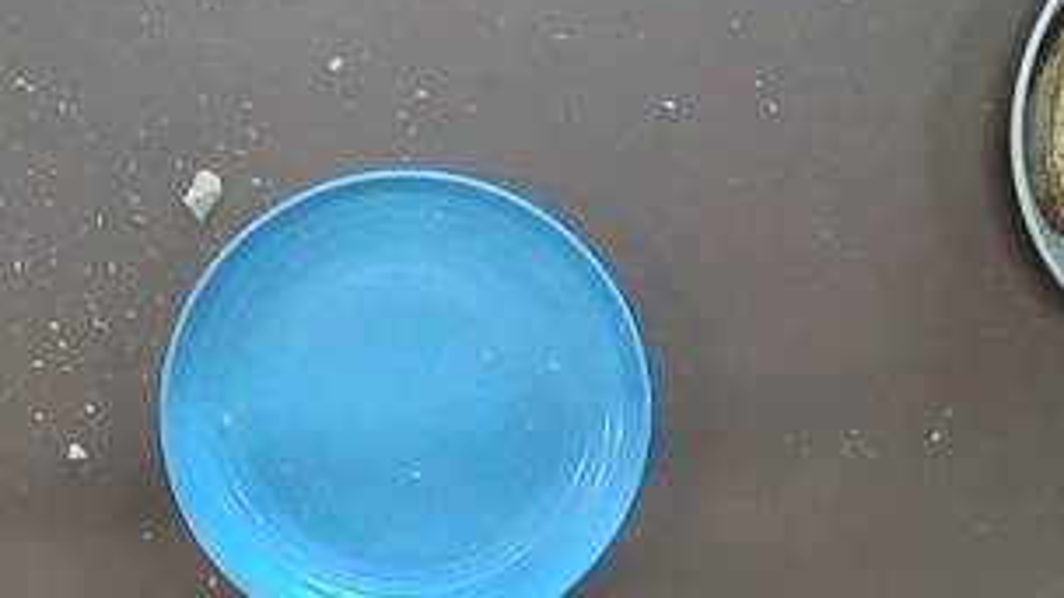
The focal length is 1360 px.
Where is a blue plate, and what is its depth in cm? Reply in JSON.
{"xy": [407, 386], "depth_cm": 56.3}
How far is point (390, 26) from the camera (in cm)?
54.8
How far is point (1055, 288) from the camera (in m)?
0.563
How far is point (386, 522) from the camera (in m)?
0.571
